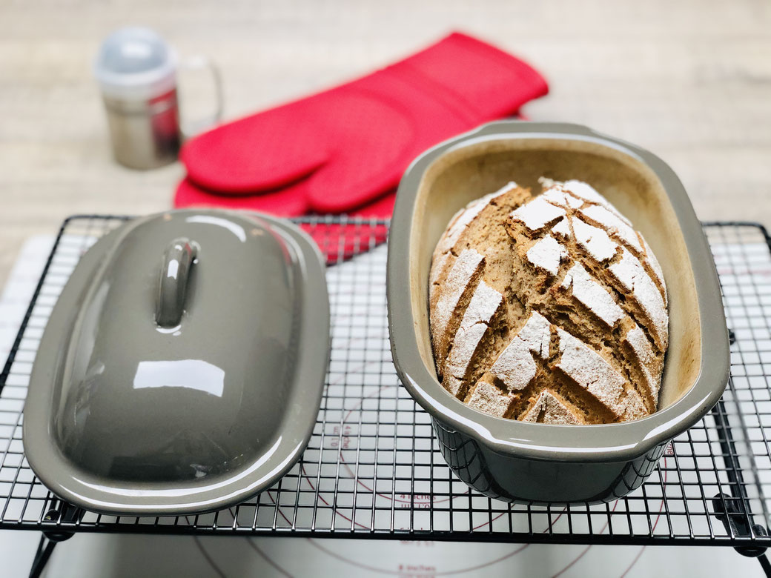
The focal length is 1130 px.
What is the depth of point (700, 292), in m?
0.679
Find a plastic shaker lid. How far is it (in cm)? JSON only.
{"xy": [135, 64], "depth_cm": 100.6}
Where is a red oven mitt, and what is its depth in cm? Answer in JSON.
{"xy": [356, 132], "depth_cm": 106.4}
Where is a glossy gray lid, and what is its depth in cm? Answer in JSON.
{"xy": [181, 363], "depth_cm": 67.8}
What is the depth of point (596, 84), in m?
1.211
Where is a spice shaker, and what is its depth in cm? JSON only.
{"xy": [145, 96], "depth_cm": 102.3}
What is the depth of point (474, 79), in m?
1.136
